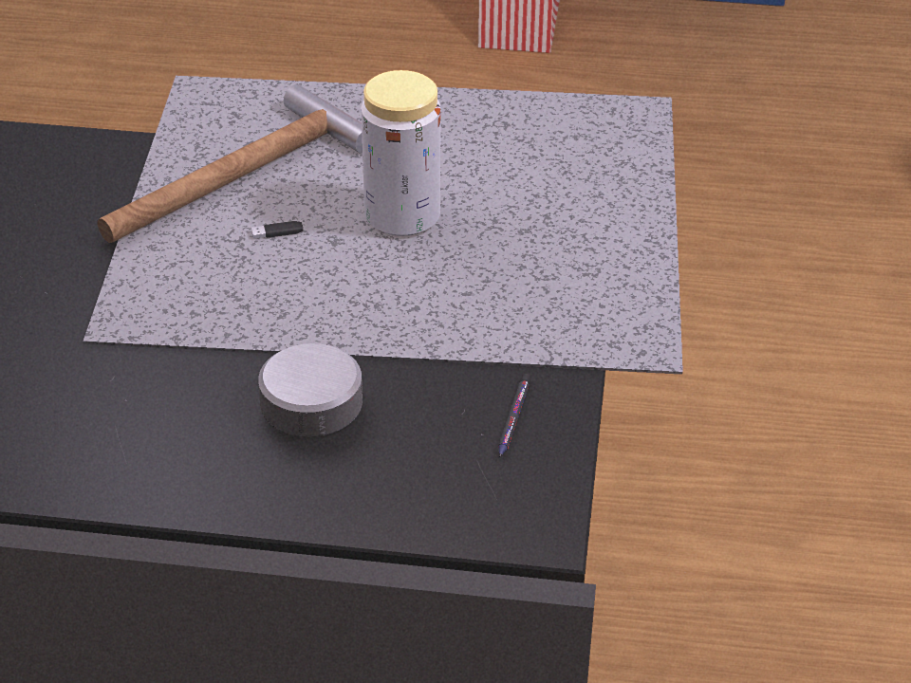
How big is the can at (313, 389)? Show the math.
Physical size ≈ 8.3 cm
Edge pixels: (259, 393), (361, 387)
Apparent size = √((361 − 259)² + (393 − 387)²) = 102 px
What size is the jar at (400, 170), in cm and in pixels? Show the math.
Physical size ≈ 15.2 cm
Edge pixels: (400, 70), (400, 235)
Apparent size = 235 − 70 = 165 px
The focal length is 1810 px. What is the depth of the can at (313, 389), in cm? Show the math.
Distance from the camera = focal length × physical size ÷ apparent size = 1810 × 8.3 ÷ 102 = 147.3 cm
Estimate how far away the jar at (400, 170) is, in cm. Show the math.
Distance from the camera = focal length × physical size ÷ apparent size = 1810 × 15.2 ÷ 165 = 166.7 cm
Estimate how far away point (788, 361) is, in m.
2.70
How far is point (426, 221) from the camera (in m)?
1.67
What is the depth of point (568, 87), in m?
3.27
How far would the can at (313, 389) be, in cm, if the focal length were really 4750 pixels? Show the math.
Distance from the camera = focal length × physical size ÷ apparent size = 4750 × 8.3 ÷ 102 = 386.5 cm
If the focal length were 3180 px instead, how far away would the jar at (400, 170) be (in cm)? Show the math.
Distance from the camera = focal length × physical size ÷ apparent size = 3180 × 15.2 ÷ 165 = 292.9 cm
